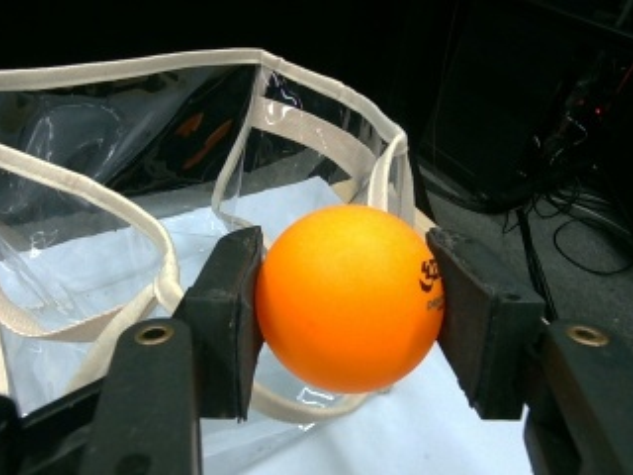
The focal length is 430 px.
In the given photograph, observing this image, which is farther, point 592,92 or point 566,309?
point 592,92

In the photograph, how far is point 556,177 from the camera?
168.4 centimetres

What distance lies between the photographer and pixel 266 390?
5.48 inches

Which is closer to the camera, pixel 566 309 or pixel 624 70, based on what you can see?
pixel 566 309

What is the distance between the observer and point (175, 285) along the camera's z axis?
152mm

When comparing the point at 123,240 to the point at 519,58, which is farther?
the point at 519,58

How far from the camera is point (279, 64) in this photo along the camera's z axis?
329 millimetres

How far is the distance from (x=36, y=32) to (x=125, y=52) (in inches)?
6.14

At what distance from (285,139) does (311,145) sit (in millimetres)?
34

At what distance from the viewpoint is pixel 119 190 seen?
325mm

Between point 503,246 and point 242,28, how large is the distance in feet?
3.512

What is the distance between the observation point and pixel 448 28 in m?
1.302

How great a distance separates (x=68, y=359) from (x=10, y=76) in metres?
0.207

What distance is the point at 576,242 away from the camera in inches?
60.23

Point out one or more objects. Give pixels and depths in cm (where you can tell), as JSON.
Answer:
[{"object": "ball", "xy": [347, 297]}, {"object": "open bag", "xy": [99, 169], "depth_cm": 30.0}]

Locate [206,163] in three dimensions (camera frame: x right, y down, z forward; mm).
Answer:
(-94, -63, 364)

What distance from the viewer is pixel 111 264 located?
39.6cm

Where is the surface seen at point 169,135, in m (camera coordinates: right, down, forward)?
(-0.112, -0.077, 0.323)
